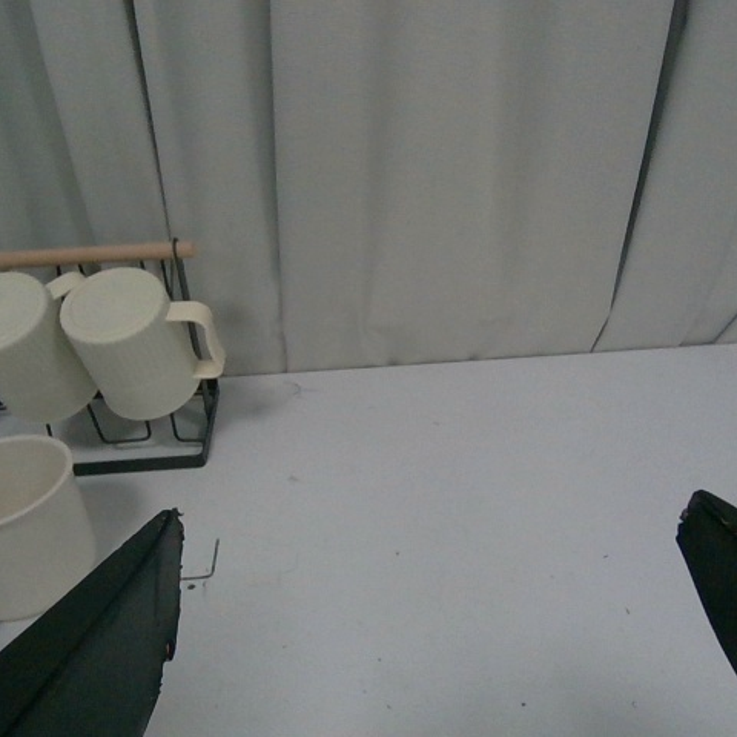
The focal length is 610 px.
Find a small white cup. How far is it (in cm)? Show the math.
Pixel: (126, 330)
Edges: (106, 270), (185, 402)
Span in pixels = sqrt((185 - 106)**2 + (402 - 270)**2) = 154 px
True span ~ 11.8 cm
Depth = focal length * true span / span in pixels = 610 * 11.8 / 154 = 46.7 cm
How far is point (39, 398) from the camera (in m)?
0.46
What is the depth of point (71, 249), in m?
0.49
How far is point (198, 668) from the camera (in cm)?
36.3
